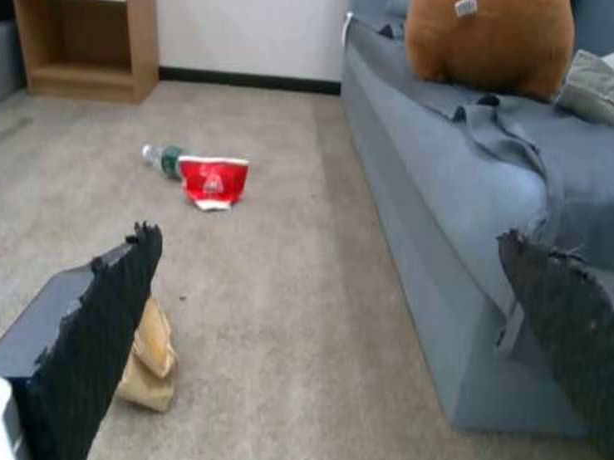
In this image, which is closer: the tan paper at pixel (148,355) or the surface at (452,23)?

the tan paper at pixel (148,355)

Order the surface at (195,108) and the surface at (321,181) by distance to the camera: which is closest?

the surface at (321,181)

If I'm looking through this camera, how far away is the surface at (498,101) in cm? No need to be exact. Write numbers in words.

fifty-five centimetres

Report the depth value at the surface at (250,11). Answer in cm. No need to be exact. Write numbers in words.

one hundred seventy-six centimetres

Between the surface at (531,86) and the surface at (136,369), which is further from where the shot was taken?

the surface at (531,86)

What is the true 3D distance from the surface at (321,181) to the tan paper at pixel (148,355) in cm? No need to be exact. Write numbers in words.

seventy-two centimetres

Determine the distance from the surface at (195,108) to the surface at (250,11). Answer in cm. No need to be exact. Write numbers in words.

forty-four centimetres

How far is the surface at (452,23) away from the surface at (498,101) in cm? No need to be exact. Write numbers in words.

sixteen centimetres

